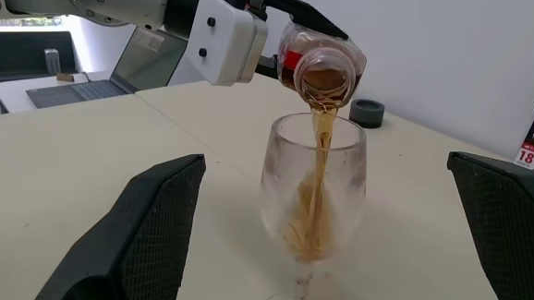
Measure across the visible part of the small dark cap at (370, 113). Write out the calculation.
Actual size ≈ 6.0 cm
Opposite edges: (349, 110), (383, 116)
Size in the image = √((383 - 349)² + (116 - 110)²) = 35 px
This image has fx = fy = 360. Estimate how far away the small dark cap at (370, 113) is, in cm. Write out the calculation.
Depth = focal length × actual size / size in the image = 360 × 6.0 / 35 = 61.7 cm
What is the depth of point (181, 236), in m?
0.082
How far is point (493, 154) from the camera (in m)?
0.598
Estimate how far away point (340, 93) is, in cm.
23.4
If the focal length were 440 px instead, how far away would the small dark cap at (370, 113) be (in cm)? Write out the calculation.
Depth = focal length × actual size / size in the image = 440 × 6.0 / 35 = 75.4 cm
